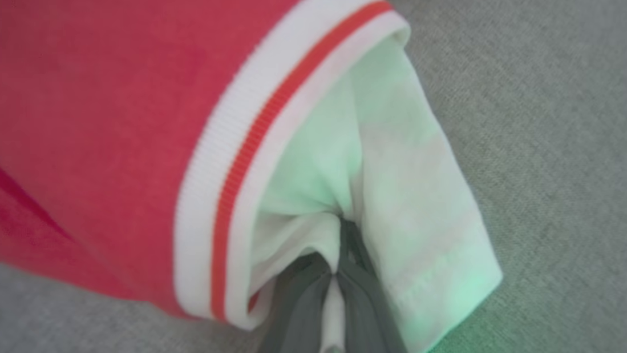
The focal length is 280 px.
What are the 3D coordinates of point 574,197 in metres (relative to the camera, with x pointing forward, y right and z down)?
(0.101, 0.102, 0.008)

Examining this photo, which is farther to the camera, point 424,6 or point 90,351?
point 424,6

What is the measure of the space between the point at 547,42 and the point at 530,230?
0.270ft

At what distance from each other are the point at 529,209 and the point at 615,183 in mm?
49

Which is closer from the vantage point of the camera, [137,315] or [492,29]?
[137,315]

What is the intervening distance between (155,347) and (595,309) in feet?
0.505

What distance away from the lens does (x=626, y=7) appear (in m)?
0.131

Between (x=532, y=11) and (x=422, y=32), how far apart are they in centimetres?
6.0

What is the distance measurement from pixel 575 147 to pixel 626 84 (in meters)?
0.055

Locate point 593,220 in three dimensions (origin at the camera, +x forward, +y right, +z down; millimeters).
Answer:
(101, 111, 18)

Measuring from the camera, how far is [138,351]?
0.083 meters

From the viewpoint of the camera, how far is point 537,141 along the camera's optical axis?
102 mm

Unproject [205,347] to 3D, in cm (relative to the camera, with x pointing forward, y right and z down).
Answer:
(8.4, -3.2, 5.1)

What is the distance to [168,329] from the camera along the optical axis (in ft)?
0.275

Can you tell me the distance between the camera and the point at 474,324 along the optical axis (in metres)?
0.090

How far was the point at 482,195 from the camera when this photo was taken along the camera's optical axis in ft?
0.311

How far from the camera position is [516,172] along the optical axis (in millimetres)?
98

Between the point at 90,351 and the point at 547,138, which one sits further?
the point at 547,138

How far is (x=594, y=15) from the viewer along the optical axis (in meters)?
0.124

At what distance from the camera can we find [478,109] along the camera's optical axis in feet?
0.326

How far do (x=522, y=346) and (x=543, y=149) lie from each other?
0.072 metres
